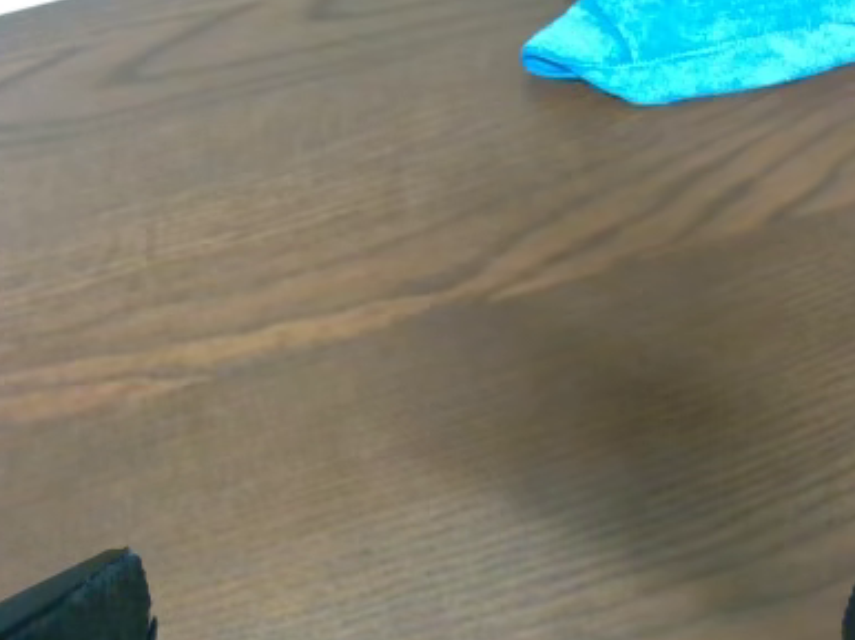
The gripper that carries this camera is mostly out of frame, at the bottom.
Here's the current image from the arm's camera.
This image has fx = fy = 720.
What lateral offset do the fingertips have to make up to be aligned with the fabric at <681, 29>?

right 4.0 inches

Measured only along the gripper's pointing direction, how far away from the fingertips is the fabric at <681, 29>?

14.5 inches

